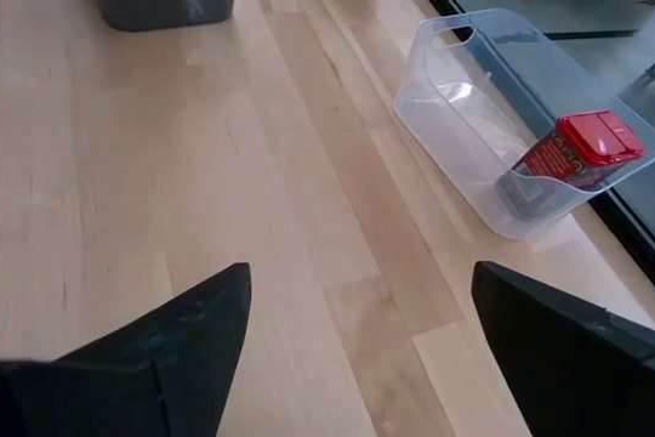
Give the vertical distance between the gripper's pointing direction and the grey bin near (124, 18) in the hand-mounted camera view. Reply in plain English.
In tool coordinates, the vertical delta from the gripper's pointing axis to the grey bin near (124, 18) is 10 cm up.

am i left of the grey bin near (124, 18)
no

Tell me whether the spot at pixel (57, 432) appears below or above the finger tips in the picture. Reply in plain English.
In the picture, the spot at pixel (57, 432) is below the finger tips.

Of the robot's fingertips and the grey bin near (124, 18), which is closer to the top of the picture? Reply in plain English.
The grey bin near (124, 18) is closer to the top edge than the robot's fingertips.

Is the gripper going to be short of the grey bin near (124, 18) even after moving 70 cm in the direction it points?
no

